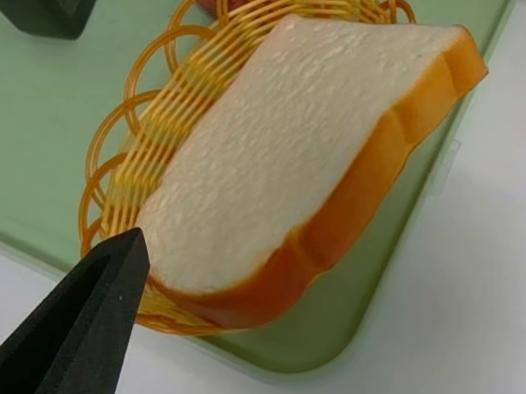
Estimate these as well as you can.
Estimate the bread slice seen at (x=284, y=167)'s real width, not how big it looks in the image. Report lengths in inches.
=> 5.1
